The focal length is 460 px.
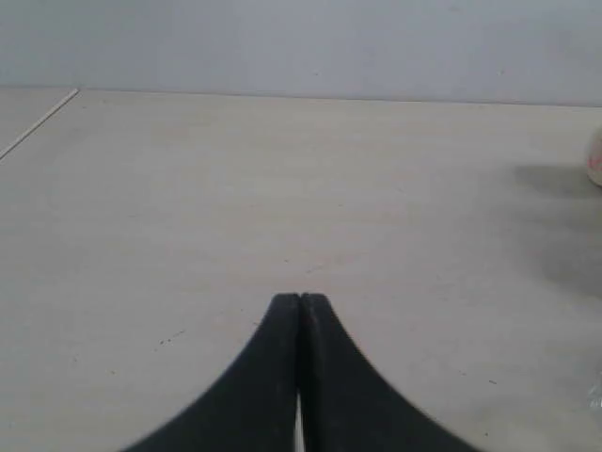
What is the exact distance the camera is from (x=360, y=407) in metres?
0.07

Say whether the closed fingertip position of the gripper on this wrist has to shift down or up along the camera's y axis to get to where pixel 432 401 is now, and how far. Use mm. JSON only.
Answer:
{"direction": "down", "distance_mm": 88}

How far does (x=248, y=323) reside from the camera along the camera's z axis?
0.34 metres

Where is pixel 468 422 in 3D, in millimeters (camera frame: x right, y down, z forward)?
(100, 127, 275)

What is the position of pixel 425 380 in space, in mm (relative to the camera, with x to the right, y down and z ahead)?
(80, 112, 297)

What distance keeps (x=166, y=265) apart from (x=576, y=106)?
1.886 feet

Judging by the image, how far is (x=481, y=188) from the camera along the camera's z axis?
0.47 meters

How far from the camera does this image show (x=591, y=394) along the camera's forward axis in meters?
0.29

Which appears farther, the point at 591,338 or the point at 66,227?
the point at 66,227

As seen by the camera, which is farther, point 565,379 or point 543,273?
point 543,273

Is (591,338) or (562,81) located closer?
(591,338)

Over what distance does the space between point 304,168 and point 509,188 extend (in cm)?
21.3

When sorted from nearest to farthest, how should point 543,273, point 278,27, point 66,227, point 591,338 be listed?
point 591,338
point 543,273
point 66,227
point 278,27

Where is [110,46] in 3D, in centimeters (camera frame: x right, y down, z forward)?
(-26.4, -22.1, 65.3)

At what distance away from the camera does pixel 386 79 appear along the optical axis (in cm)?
64.9

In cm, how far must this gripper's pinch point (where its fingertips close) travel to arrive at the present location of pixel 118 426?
21.3

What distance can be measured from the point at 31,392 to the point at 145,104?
445 mm

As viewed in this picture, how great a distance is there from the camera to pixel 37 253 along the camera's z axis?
398 mm

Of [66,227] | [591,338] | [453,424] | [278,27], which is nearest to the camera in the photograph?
[453,424]

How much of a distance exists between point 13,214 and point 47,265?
95 mm

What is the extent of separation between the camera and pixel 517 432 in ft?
0.89

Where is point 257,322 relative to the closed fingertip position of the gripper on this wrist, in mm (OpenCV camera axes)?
(-32, 53, 217)

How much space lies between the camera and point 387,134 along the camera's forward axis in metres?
0.58

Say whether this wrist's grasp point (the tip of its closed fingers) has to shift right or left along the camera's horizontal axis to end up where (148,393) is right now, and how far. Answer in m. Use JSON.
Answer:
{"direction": "left", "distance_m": 0.096}

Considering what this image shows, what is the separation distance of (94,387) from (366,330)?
0.18 meters

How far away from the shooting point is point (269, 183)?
487 millimetres

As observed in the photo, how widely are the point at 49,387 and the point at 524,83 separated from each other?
0.64 metres
